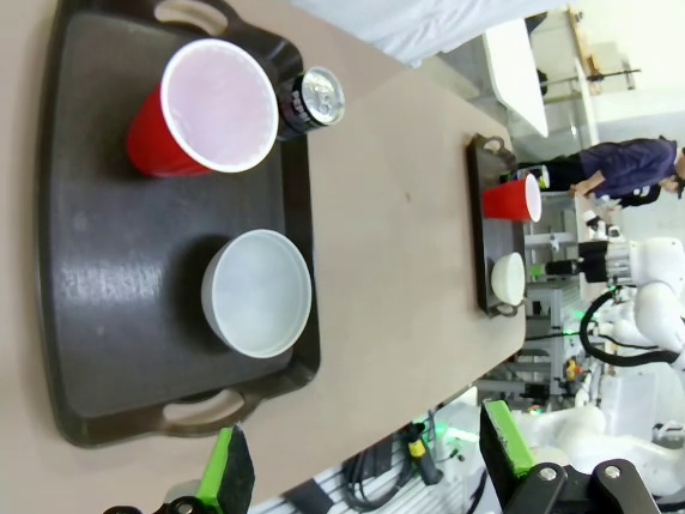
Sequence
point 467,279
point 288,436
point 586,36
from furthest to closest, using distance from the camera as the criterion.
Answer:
1. point 586,36
2. point 467,279
3. point 288,436

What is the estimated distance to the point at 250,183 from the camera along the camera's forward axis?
1.486ft

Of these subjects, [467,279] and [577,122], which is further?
[577,122]

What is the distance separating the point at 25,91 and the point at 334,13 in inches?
19.02

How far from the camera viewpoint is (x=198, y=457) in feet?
1.306

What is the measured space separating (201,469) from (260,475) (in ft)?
0.263

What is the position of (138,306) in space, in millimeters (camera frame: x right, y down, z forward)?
(-178, 43, 348)

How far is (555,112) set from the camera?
14.080ft

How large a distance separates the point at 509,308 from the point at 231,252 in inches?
31.46

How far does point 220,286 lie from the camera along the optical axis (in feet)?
1.318

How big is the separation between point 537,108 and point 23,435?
196.0 centimetres

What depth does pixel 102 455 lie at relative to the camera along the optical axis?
309 millimetres

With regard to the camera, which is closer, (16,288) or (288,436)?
(16,288)

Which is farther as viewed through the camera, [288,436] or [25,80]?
[288,436]

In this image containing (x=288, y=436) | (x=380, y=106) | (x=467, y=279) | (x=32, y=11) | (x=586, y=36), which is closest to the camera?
(x=32, y=11)

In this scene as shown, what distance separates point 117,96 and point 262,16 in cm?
22.8

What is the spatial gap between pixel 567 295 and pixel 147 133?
291.7cm

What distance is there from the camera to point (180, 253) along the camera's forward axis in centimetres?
38.5

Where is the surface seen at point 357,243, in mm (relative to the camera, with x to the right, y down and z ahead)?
(21, -18, 600)

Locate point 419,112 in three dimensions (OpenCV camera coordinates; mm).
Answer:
(144, -269, 768)

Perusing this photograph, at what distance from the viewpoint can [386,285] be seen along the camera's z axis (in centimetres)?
65.6

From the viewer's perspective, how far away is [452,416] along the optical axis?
1.081 metres

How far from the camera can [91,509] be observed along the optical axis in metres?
0.289
